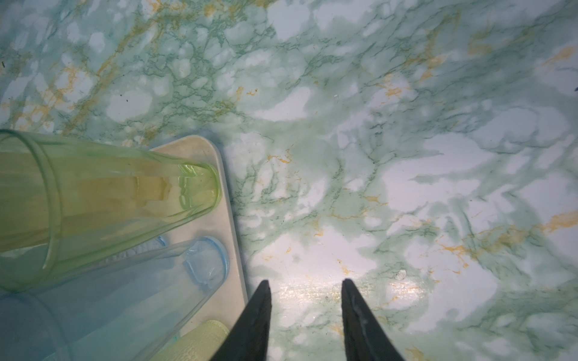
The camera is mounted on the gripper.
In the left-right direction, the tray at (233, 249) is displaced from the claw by 75 millimetres to the left.
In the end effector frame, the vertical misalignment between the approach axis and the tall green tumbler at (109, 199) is 22 millimetres up.
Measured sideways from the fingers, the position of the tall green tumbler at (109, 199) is 115 millimetres to the left.
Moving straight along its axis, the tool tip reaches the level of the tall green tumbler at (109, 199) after 39 millimetres.
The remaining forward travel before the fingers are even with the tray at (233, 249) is 105 millimetres.
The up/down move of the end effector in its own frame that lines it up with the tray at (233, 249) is 82 millimetres down.
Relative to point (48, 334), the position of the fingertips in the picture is higher.
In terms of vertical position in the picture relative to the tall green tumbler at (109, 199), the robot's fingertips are further down.
